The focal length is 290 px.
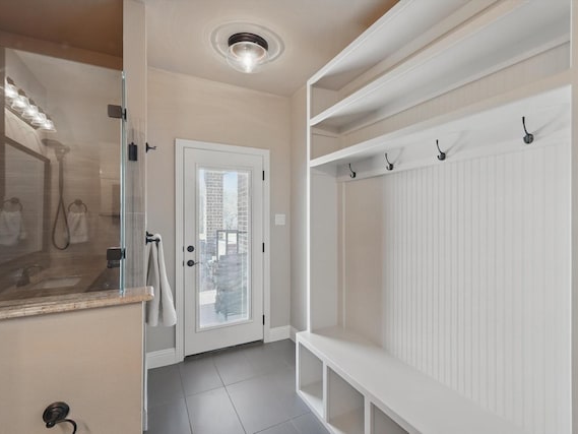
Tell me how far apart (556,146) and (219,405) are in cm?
243

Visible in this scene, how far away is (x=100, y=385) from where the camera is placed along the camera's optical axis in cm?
131

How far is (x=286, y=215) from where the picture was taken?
10.8 feet

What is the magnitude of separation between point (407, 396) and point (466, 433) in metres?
0.28

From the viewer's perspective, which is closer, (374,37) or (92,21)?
(374,37)

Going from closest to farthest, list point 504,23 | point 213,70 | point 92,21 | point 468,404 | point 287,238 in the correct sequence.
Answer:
point 504,23, point 468,404, point 92,21, point 213,70, point 287,238

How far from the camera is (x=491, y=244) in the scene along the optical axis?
1309 mm

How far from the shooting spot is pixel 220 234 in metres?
2.95

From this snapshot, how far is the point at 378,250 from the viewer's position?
1.96 metres

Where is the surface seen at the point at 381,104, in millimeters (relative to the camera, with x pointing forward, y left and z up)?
(1870, -601, 730)

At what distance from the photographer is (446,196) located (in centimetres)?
151

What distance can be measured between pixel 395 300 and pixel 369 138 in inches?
43.7

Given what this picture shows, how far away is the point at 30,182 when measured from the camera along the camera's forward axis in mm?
1595

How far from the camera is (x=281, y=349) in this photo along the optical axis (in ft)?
9.83

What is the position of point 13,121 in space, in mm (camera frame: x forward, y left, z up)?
(1563, 1404, 488)

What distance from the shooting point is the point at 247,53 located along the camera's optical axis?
221 centimetres

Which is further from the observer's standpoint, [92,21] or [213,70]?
[213,70]

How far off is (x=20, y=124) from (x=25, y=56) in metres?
0.38

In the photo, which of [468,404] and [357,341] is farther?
[357,341]

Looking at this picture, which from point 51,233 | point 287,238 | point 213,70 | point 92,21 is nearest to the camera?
point 51,233

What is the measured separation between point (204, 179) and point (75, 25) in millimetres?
1395

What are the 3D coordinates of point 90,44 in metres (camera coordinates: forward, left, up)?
(2.28, 1.49, 1.30)

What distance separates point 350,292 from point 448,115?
1.45 meters
